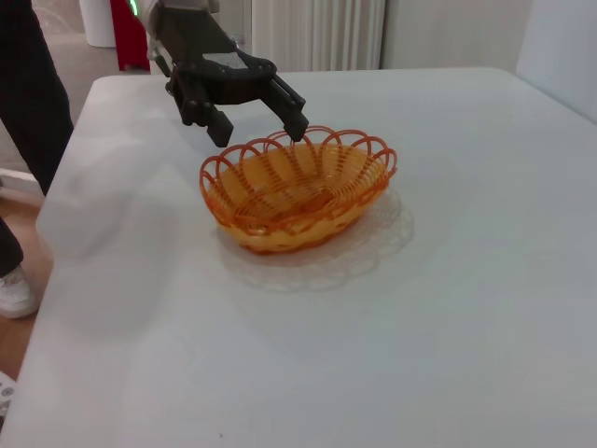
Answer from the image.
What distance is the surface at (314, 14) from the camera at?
157.4 cm
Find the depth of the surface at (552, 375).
32.5 cm
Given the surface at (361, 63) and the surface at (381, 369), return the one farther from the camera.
the surface at (361, 63)
